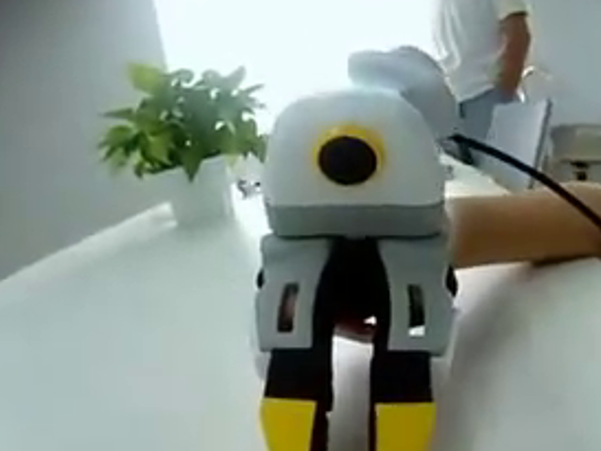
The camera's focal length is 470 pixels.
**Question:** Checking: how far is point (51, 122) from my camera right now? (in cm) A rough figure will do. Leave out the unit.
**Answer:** 238

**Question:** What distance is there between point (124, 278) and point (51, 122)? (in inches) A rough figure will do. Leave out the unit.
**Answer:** 88

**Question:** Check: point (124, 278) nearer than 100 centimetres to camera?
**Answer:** yes

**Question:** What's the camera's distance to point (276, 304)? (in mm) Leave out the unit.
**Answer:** 195

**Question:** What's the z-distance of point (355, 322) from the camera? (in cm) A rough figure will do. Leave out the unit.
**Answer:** 23

